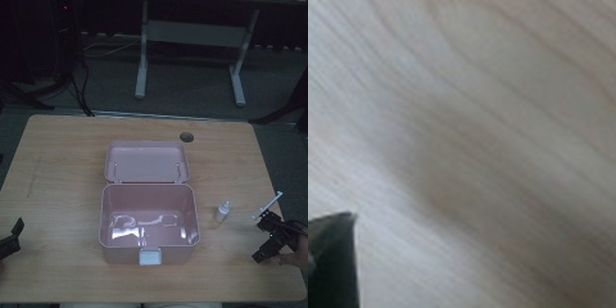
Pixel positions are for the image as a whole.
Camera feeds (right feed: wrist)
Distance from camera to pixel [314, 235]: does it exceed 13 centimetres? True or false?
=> False
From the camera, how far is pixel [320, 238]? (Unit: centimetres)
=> Somewhere near 9.0 centimetres.
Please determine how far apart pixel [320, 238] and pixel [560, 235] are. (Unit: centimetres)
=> Best guess: 5.7 centimetres.
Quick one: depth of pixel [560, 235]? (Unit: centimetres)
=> About 12.8 centimetres.
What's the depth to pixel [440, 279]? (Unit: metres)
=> Somewhere near 0.134 metres.
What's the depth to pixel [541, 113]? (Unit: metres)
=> I'd estimate 0.124 metres.
